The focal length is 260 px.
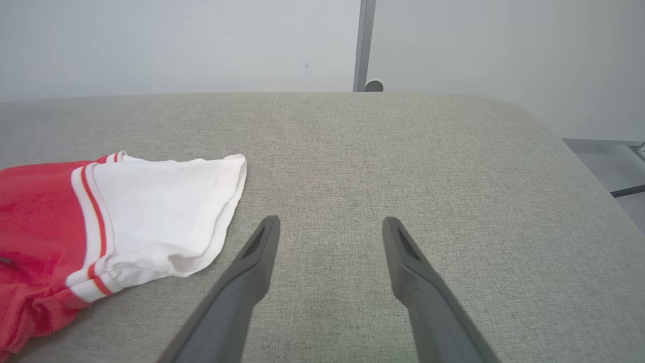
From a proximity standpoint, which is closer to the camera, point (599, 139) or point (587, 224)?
point (587, 224)

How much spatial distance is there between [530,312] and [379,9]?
1.731ft

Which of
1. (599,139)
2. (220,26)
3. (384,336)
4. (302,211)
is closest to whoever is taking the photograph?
(384,336)

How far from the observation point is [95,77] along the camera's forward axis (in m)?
0.536

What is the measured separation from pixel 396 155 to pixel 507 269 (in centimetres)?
13.5

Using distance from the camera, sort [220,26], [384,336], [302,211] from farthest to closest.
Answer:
[220,26]
[302,211]
[384,336]

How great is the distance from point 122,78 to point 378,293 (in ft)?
2.161

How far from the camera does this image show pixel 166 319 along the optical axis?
0.531ft

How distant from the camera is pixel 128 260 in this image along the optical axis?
16.7cm

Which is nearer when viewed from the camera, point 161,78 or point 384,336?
point 384,336

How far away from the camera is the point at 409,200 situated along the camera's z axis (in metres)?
0.226

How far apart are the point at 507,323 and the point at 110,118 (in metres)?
0.436

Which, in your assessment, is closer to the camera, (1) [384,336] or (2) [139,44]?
(1) [384,336]

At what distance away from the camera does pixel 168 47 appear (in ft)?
1.626

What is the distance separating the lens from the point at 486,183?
0.246m

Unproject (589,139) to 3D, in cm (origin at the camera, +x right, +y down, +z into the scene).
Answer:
(80.2, -12.7, 73.1)

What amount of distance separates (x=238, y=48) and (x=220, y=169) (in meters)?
0.380

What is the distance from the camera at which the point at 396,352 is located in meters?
0.156

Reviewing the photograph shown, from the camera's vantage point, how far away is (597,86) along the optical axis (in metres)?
0.599

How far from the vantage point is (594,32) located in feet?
1.652

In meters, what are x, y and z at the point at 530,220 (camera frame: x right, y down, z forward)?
(0.182, 0.035, 0.221)

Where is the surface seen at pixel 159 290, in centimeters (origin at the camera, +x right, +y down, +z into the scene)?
(-10.9, 7.3, 17.2)

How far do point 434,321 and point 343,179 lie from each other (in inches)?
7.05
